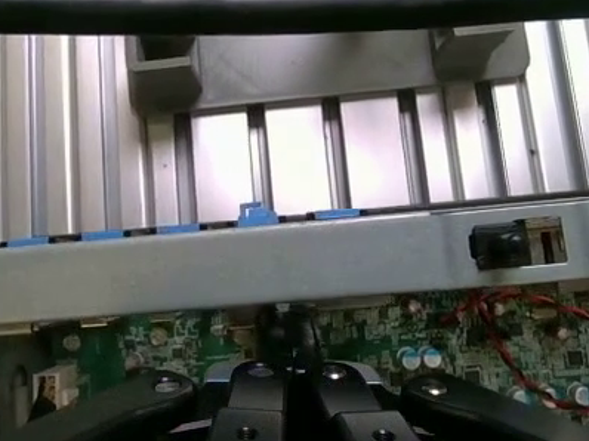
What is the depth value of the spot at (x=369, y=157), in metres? 0.302 m
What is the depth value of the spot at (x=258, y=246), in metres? 0.125 m
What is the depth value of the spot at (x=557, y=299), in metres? 0.277 m
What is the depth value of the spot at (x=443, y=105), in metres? 0.307 m
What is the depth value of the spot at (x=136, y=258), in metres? 0.124 m
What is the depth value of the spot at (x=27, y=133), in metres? 0.297 m
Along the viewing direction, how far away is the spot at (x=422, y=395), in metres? 0.112 m
